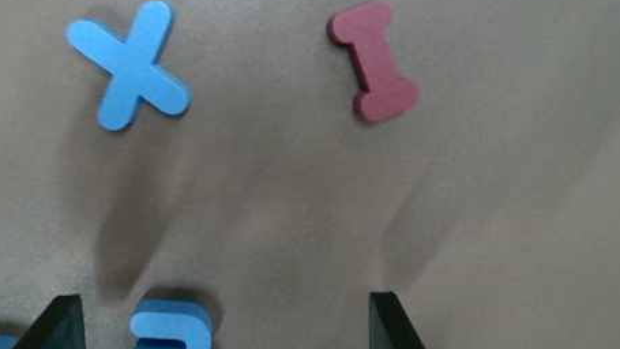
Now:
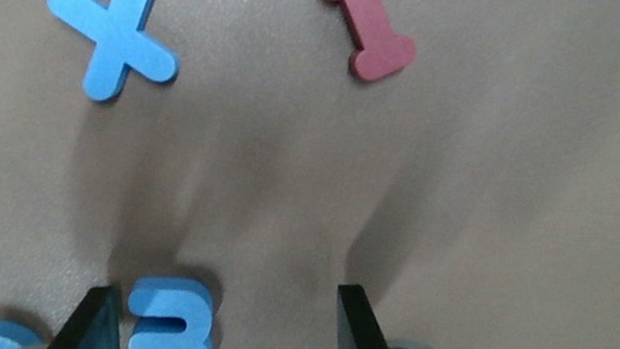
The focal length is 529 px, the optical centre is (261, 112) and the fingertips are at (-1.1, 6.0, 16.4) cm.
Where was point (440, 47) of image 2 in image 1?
[442, 89]
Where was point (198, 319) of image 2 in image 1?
[197, 342]
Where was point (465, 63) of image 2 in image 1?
[467, 104]
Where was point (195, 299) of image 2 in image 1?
[195, 322]
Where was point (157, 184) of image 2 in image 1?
[164, 211]
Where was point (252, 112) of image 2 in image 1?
[259, 145]
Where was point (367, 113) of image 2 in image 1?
[369, 150]
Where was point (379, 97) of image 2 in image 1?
[382, 136]
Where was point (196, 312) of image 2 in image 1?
[196, 334]
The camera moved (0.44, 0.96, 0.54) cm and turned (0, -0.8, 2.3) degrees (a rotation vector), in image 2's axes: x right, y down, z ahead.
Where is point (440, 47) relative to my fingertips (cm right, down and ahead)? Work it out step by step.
Same point in image 1: (442, 89)
Lens distortion: small
Corrected for the turn = (442, 89) rotated by (0, 0.8, -2.3) degrees = (449, 81)
Disparity in y = 81 − 47 = 34 px
Pixels from centre = 81 − 112 = -31 px
Depth = (focal length × move down − pixels from centre × move ahead) / disparity = (529 × 0.96 − (-31) × 0.54) / 34 = (507.84 − (-16.74)) / 34 = 524.58 / 34 = 15.4 cm
Right of the camera = (x − centre x) × depth / focal length = (440 − 261) × 15.4 / 529 = 5.2 cm
Down from the camera = (y − centre y) × depth / focal length = (47 − 112) × 15.4 / 529 = -1.9 cm
Offset = (right, down, depth) − fingertips = (5.2, -1.9, 15.4) − (-1.1, 6.0, 16.4) = (6.3, -7.9, -1.0) cm
Between the fingers? no
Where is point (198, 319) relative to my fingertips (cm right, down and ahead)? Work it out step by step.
Same point in image 1: (197, 342)
Lens distortion: small
Corrected for the turn = (197, 342) rotated by (0, 0.8, -2.3) degrees = (214, 344)
Disparity in y = 344 − 319 = 25 px
Pixels from centre = 344 − 112 = 232 px
Depth = (focal length × move down − pixels from centre × move ahead) / disparity = (529 × 0.96 − 232 × 0.54) / 25 = (507.84 − 125.28) / 25 = 382.56 / 25 = 15.3 cm
Right of the camera = (x − centre x) × depth / focal length = (198 − 261) × 15.3 / 529 = -1.8 cm
Down from the camera = (y − centre y) × depth / focal length = (319 − 112) × 15.3 / 529 = 6.0 cm
Offset = (right, down, depth) − fingertips = (-1.8, 6.0, 15.3) − (-1.1, 6.0, 16.4) = (-0.7, 0.0, -1.1) cm
Between the fingers? yes
